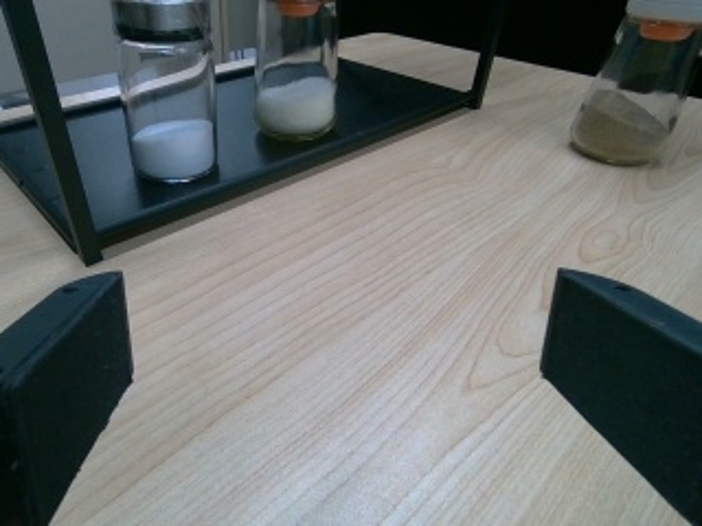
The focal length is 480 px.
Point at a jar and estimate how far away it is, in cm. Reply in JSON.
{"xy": [637, 88], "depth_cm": 34.3}
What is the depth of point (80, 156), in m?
0.354
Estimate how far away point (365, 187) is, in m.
0.341
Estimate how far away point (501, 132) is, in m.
0.432
